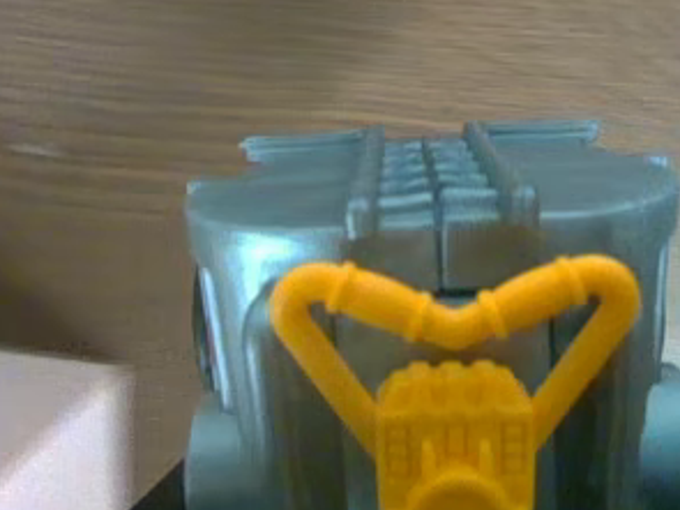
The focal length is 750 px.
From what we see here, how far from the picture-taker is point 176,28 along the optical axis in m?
0.23

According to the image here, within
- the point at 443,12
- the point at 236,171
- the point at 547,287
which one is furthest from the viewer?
the point at 236,171

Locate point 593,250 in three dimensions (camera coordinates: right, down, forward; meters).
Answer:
(0.022, 0.000, 0.064)

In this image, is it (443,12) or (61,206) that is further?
(61,206)

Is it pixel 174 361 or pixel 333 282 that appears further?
pixel 174 361

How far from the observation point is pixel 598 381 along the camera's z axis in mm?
64

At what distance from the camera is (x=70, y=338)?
0.26 meters

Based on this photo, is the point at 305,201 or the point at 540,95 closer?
the point at 305,201

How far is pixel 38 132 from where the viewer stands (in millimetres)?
245

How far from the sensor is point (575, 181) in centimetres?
7.3

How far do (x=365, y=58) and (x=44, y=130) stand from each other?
0.345 feet

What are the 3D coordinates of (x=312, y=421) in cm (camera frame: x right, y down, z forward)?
(-0.2, 1.5, 6.8)

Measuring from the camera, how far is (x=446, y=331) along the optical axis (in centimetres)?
6.1

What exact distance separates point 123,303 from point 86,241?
0.077ft

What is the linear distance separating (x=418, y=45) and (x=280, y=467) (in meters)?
0.17

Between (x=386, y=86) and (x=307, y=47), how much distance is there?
26 millimetres

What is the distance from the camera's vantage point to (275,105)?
0.751ft

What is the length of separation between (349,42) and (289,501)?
0.17 m

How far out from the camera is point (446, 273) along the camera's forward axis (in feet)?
0.21

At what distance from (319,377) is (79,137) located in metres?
0.20

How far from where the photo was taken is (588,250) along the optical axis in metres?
0.06

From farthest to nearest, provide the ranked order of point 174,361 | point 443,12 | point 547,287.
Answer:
point 174,361, point 443,12, point 547,287

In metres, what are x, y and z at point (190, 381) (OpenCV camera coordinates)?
(-0.049, 0.042, 0.258)
